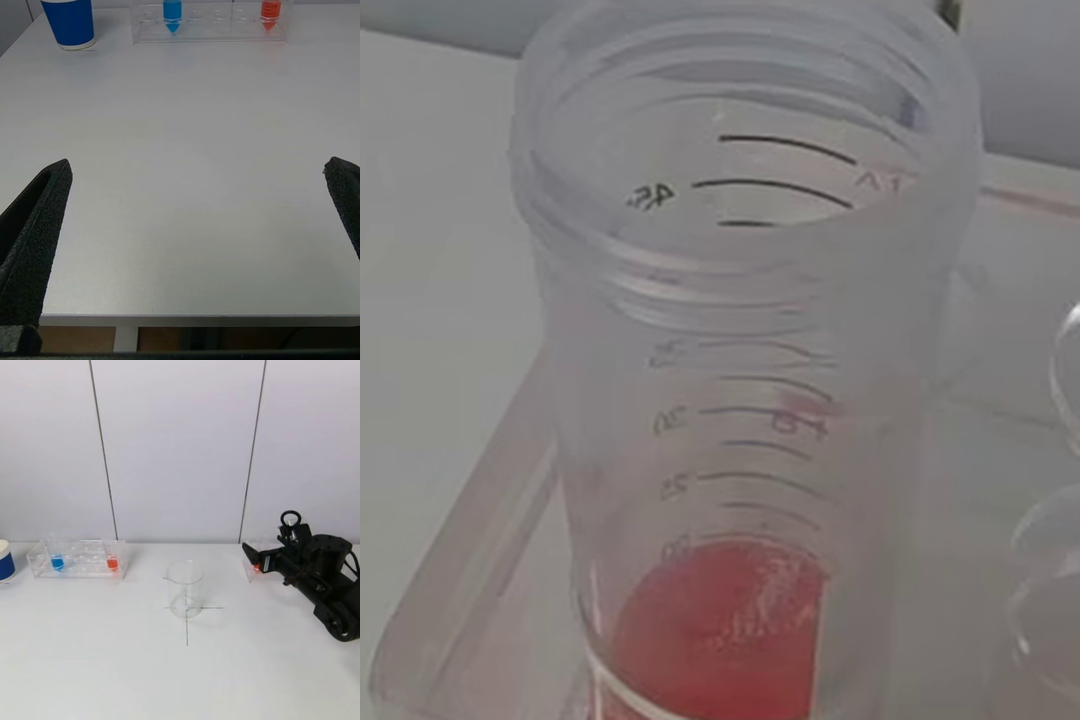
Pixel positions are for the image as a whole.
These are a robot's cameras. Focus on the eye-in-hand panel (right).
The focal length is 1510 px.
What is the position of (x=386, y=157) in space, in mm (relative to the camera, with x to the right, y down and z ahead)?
(-63, -38, 283)

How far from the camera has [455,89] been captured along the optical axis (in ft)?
0.977

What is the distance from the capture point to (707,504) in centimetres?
11.4

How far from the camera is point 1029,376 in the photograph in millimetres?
233

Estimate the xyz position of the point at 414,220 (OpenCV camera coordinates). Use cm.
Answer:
(-5.5, -2.5, 27.0)

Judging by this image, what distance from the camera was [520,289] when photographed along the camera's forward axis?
0.847 feet

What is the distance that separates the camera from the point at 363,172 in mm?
279

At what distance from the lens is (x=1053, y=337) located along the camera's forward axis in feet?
0.785

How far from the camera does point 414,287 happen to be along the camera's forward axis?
0.849ft

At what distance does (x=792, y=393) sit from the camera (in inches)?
4.21

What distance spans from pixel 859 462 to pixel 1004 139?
0.196 m
